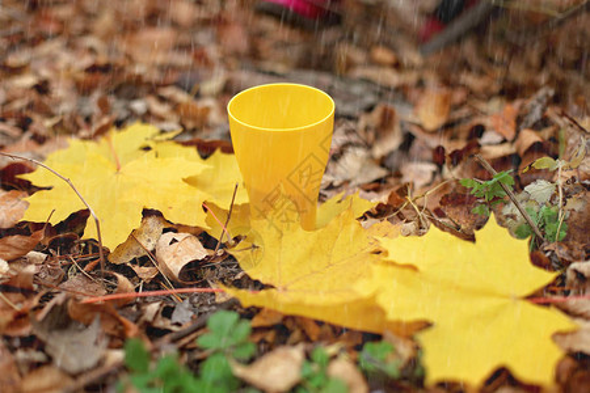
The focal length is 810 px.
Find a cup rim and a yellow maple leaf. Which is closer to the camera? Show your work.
Cup rim: at (281, 130), depth ≈ 57.7 cm
Yellow maple leaf: at (470, 304), depth ≈ 50.4 cm
Depths: 50.4 < 57.7
Closer to the camera: yellow maple leaf
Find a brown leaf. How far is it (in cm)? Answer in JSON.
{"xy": [71, 341], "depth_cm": 53.2}
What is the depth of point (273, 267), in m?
0.552
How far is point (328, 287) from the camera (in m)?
0.532
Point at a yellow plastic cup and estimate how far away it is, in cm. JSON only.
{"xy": [282, 147], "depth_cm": 58.6}
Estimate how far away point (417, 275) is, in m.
0.520
